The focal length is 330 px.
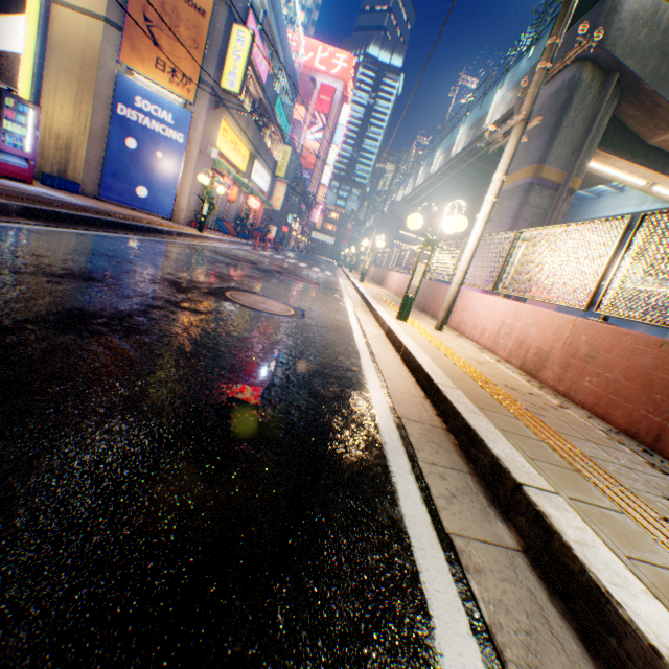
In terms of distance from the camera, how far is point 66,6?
11.0 meters

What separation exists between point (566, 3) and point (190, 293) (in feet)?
25.9

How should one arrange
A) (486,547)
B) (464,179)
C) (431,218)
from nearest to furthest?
(486,547), (464,179), (431,218)

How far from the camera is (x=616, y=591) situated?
3.78 feet

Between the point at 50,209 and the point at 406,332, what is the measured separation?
661cm

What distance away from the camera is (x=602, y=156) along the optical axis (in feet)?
34.9

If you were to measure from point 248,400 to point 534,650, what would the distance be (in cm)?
164

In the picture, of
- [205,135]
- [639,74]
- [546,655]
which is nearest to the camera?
[546,655]

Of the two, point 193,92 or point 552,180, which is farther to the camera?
point 193,92

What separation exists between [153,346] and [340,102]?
68315mm

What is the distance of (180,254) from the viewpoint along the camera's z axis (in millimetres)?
7305

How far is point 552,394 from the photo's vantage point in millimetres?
4121

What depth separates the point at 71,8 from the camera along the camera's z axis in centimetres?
1105

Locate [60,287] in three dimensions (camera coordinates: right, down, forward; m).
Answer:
(-2.38, -0.40, 2.90)

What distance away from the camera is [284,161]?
2877 cm

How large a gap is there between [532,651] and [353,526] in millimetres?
662

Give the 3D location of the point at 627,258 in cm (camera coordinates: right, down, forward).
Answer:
(331, -85, 377)

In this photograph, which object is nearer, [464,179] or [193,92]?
[193,92]

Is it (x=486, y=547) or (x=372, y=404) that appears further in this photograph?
(x=372, y=404)

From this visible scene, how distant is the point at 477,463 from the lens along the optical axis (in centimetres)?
206

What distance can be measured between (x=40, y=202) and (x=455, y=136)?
24304 millimetres

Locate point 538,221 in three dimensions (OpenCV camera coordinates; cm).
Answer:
(620, -344, 1016)

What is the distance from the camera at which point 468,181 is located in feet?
82.6
